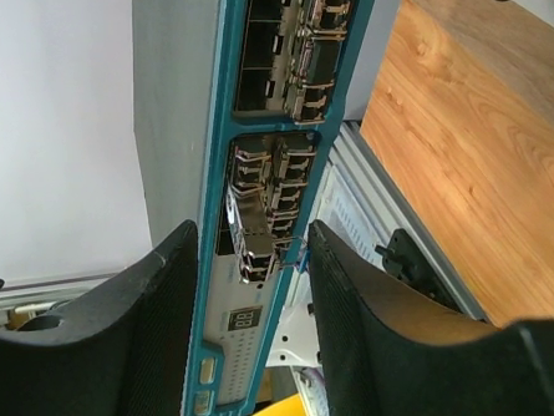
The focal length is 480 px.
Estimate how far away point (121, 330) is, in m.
0.07
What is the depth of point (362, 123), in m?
0.69
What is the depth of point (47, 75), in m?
0.59
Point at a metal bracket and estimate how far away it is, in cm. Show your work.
Pixel: (294, 348)
Edges: (293, 307), (293, 365)
Size in pixels = 365 - 307 = 58 px
Actual size ~ 5.8 cm
Distance from the camera = focal length * actual size / size in pixels = 480 * 5.8 / 58 = 48.0 cm
